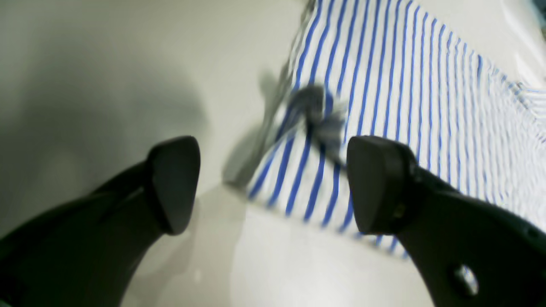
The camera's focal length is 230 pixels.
**Question:** What's the depth to the surface at (194, 248), in mm? Tell me briefly.
**Answer:** 156 mm or so.

**Question:** The surface at (355, 246) and the surface at (202, 236): which of them is farther from the lens? Tell me briefly.
**Answer:** My answer is the surface at (355, 246).

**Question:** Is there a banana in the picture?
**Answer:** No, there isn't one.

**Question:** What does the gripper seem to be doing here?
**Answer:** It seems to be handling or folding a piece of striped fabric.

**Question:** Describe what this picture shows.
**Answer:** Two dark gripper fingers reach toward a blue-and-white striped cloth lying on a pale surface.

**Question:** does the camera sit more than 200 mm from the point at pixel (384, 85)
(Y/N)
**Answer:** Y

